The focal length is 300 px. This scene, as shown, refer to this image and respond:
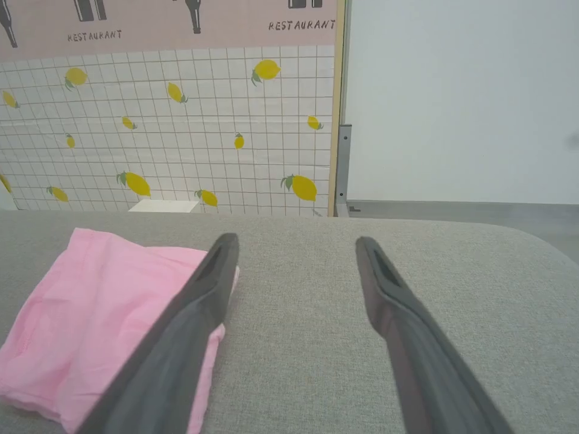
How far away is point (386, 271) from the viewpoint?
0.09 metres

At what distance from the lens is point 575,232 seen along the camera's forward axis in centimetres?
112.8

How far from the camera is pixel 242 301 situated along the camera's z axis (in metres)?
0.31

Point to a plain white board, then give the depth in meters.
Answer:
(503, 97), 0.925 meters

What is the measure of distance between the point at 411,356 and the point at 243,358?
0.695 feet

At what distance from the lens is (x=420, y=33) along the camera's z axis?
33.93 inches

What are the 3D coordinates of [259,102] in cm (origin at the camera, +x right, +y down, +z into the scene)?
(-8.7, -33.6, 87.0)

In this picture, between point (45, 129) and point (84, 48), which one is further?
point (45, 129)

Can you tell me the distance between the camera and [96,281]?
26.6cm

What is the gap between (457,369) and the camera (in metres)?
0.06

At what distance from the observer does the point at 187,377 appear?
63 millimetres

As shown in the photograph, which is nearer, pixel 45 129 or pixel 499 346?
pixel 499 346

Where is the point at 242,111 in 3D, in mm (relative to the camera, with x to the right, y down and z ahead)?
(-139, -318, 887)

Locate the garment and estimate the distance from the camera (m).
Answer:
(87,314), 0.243 m

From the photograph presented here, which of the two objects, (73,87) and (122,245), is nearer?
(122,245)

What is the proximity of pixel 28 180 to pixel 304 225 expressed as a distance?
3.950ft

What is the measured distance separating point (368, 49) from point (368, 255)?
0.98 meters

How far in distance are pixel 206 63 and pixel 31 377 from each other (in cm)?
83.9

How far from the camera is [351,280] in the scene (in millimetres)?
333
